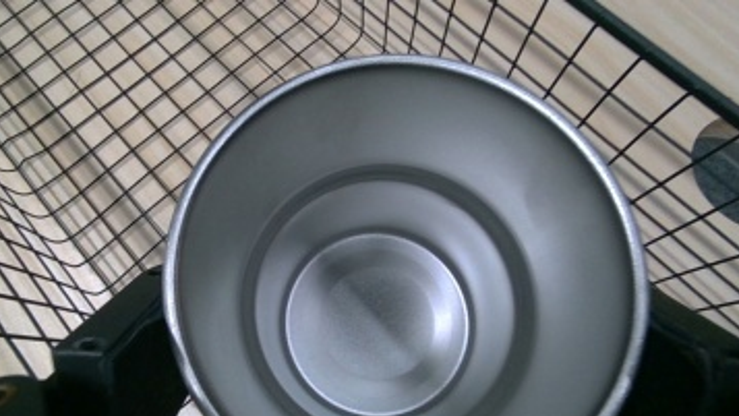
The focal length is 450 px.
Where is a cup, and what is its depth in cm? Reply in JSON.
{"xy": [396, 280], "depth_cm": 11.2}
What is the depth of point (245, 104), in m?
0.18
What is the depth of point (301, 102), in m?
0.07
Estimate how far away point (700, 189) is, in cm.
16.8
